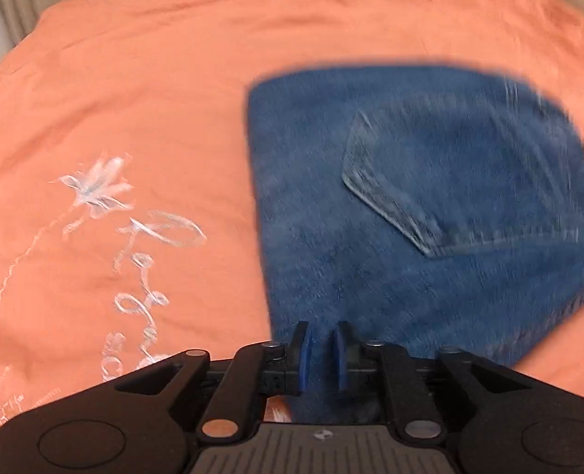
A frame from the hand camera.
From the lens, the point at (x=465, y=35) is about 454 mm away.
From the lens, the wrinkled orange bedspread @ (x=145, y=91) is about 289 mm away.
From the lens, the point at (x=338, y=295) is about 161 mm away.
From the lens, the point at (x=74, y=172) is about 229 mm away.
From the lens, the point at (x=430, y=15) is about 496 mm away.
From the lens, the point at (x=296, y=152) is about 217 mm away.
